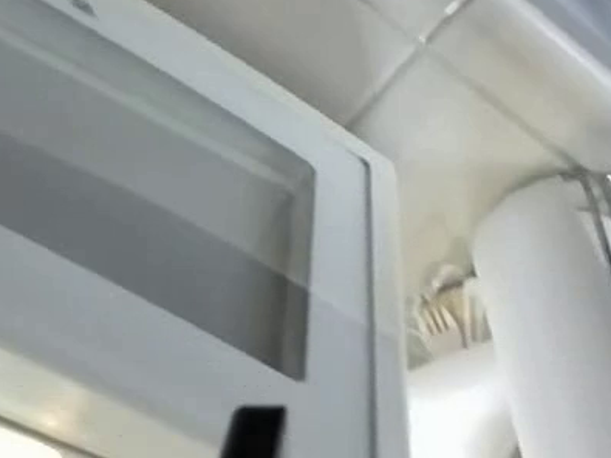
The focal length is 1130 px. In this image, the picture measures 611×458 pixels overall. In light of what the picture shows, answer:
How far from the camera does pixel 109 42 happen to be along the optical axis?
56.7 cm

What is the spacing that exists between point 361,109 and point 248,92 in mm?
82

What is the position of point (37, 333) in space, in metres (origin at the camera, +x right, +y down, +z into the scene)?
(-0.090, 0.036, 0.387)

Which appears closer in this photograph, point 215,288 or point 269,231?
point 215,288

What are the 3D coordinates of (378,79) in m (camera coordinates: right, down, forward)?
(0.042, -0.085, 0.656)

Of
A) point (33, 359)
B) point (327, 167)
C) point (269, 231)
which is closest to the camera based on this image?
point (33, 359)

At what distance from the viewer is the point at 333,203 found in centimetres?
58.7

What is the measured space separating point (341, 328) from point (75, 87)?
6.84 inches

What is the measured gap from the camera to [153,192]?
522mm

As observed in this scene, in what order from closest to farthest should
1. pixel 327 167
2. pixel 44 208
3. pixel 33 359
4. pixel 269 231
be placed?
pixel 33 359 → pixel 44 208 → pixel 269 231 → pixel 327 167

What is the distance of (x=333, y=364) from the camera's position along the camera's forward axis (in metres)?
0.48

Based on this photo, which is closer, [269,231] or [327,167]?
[269,231]

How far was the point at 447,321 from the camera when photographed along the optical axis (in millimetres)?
744

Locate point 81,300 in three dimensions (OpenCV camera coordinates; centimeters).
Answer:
(-8.0, 2.6, 41.0)

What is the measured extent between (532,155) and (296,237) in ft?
0.63

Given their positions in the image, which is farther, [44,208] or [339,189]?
[339,189]

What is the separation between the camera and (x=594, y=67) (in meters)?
0.65

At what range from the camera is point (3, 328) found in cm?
38.2

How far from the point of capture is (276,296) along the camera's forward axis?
0.52m

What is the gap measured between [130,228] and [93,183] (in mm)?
29

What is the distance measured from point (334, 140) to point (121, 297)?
245 millimetres

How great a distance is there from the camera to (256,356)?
46.8 cm

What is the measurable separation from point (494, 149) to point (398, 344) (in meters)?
0.20
